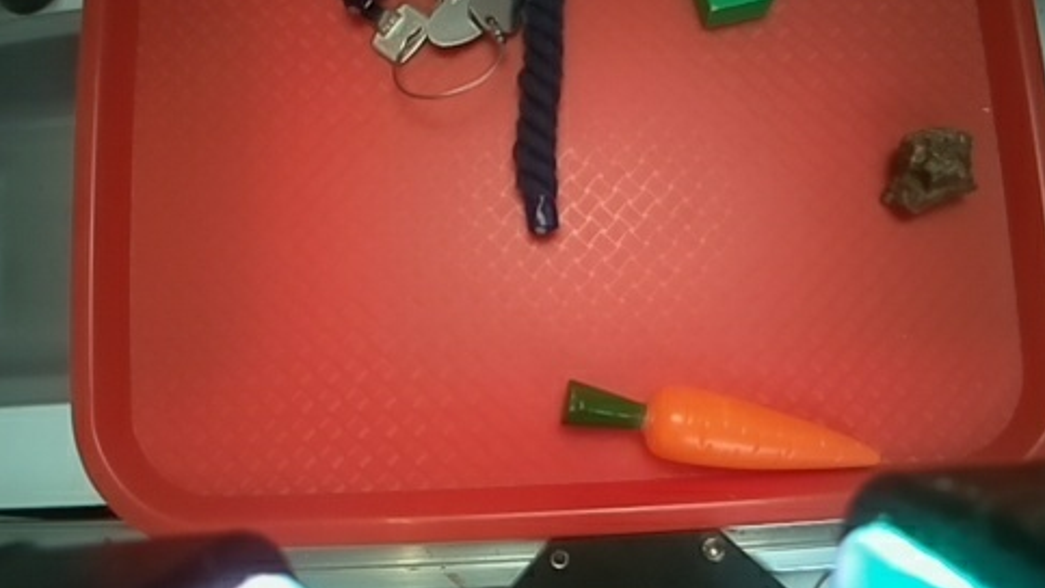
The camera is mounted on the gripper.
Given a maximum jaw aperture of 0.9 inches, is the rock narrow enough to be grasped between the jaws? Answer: no
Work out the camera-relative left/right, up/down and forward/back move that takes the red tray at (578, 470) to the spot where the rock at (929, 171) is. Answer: right 5.8 inches, then up 4.9 inches, then forward 0.2 inches
